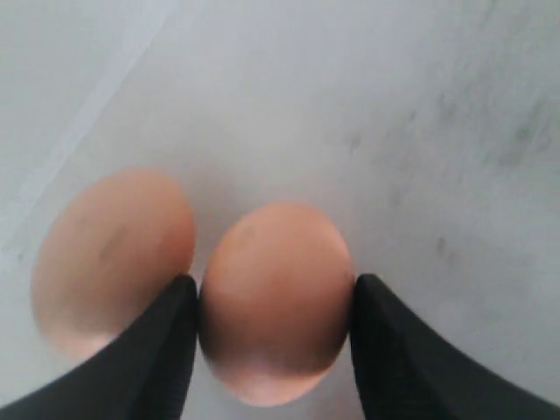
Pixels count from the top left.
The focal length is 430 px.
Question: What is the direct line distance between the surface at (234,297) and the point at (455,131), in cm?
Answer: It's about 7.6 cm.

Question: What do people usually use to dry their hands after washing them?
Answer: A towel

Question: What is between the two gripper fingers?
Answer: A rounded orange-brown object is between the gripper fingers, with a similar one next to it on the left.

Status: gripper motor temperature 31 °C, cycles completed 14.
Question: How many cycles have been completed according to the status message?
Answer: 14 cycles

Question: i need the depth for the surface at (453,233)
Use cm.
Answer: Approximately 12.6 cm.

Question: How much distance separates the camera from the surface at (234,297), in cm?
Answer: That's 10.3 cm.

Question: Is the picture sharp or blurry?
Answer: The picture is blurry, with soft edges and little fine detail.

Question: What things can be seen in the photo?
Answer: There are two rounded orange-brown objects, two dark gripper fingers and a pale grey surface with darker marks.

